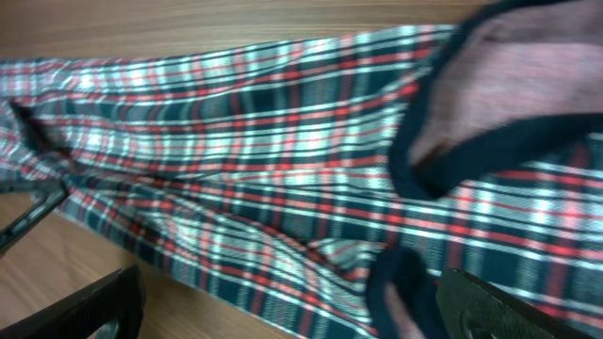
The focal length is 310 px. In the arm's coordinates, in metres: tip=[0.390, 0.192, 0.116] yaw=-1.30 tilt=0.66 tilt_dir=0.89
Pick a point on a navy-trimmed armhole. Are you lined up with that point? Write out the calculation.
Navy-trimmed armhole: at (513, 144)
Where the gripper would land if lowered vertically: (370, 239)
Error right in the picture ≈ 0.077 m
Error up in the picture ≈ 0.054 m
Picture right, in the arm's axes = (cos(yaw), sin(yaw)) = (cos(-1.30), sin(-1.30)) = (0.267, -0.964)
Picture up, in the arm's axes = (-sin(yaw), cos(yaw)) = (0.964, 0.267)
Move = error right · picture right + error up · picture up = 0.077 · (0.267, -0.964) + 0.054 · (0.964, 0.267) = (0.073, -0.060) m
Target = tip + move = (0.390, 0.192) + (0.073, -0.060) = (0.463, 0.132) m
Length of the move = √(0.073² + (-0.060)²) = 0.094 m
Lined up (within 0.02 m)? 0.094 ≥ 0.02, so no
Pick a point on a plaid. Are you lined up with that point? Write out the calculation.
Plaid: at (219, 156)
Where the gripper would land if lowered vertically: (370, 239)
Error right in the picture ≈ -0.127 m
Error up in the picture ≈ 0.060 m
Picture right, in the arm's axes = (cos(yaw), sin(yaw)) = (cos(-1.30), sin(-1.30)) = (0.267, -0.964)
Picture up, in the arm's axes = (-sin(yaw), cos(yaw)) = (0.964, 0.267)
Move = error right · picture right + error up · picture up = -0.127 · (0.267, -0.964) + 0.060 · (0.964, 0.267) = (0.024, 0.138) m
Target = tip + move = (0.390, 0.192) + (0.024, 0.138) = (0.414, 0.330) m
Length of the move = √(0.024² + 0.138²) = 0.140 m
Lined up (within 0.02 m)? 0.140 ≥ 0.02, so no
